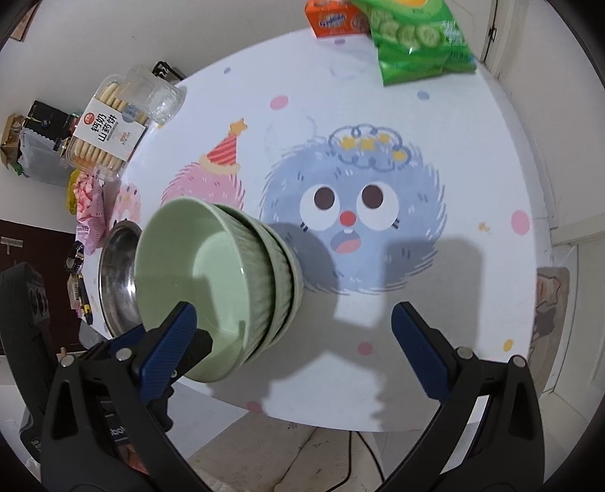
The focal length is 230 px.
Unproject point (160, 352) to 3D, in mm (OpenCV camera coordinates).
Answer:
(-49, 42, 69)

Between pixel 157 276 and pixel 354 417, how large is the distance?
0.743 ft

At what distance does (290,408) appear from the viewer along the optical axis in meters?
0.202

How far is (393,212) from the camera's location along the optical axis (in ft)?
0.628

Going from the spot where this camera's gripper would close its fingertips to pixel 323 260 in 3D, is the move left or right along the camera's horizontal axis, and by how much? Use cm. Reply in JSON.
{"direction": "right", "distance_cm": 2.7}

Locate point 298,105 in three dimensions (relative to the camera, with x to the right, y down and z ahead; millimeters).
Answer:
(6, -156, 241)

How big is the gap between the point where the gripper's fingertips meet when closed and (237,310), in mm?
57

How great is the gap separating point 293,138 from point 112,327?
373 millimetres

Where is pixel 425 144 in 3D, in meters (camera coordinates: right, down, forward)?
(0.127, -0.091, 0.184)

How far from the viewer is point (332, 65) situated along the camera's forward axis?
0.758 ft

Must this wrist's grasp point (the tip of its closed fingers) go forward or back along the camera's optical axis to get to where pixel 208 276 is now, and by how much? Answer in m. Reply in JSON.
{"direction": "forward", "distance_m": 0.046}

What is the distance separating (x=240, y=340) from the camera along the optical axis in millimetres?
156

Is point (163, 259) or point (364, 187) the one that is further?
point (364, 187)

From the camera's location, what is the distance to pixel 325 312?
204 mm

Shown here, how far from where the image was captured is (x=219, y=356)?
146 mm

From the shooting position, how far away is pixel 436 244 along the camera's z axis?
174 mm

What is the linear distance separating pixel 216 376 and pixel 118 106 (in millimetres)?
486

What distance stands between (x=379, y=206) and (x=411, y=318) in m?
0.128

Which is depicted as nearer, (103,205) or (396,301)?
(396,301)

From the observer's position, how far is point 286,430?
33.8 centimetres

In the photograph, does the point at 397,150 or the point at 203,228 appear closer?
the point at 203,228

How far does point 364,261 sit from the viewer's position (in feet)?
0.645

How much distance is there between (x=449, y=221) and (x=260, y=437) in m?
0.448

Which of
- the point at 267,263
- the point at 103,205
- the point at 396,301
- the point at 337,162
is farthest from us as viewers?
the point at 103,205

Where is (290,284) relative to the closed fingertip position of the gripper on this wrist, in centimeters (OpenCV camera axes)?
(-0.3, -0.5, 3.0)

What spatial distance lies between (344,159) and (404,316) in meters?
0.164

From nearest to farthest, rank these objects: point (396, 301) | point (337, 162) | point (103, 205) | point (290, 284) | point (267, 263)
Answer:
point (267, 263) < point (290, 284) < point (396, 301) < point (337, 162) < point (103, 205)
